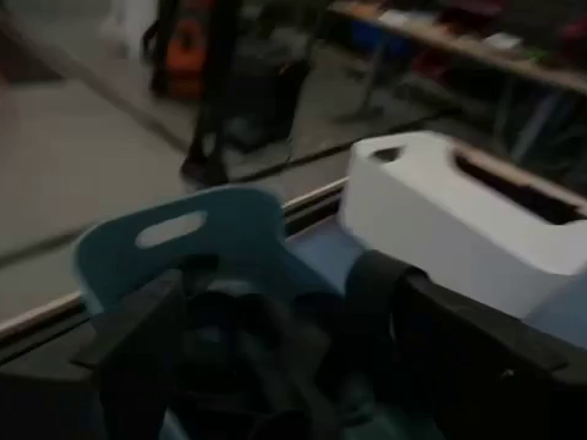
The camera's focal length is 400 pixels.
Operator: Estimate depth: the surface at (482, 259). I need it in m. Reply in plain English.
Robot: From where the picture was taken, the surface at (482, 259) is about 0.30 m away.
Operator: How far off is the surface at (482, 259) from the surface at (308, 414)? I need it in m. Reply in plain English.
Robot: The estimated distance from the surface at (482, 259) to the surface at (308, 414) is 0.18 m.
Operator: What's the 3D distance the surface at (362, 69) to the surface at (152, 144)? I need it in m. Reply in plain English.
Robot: The surface at (362, 69) and the surface at (152, 144) sit about 2.74 m from each other.
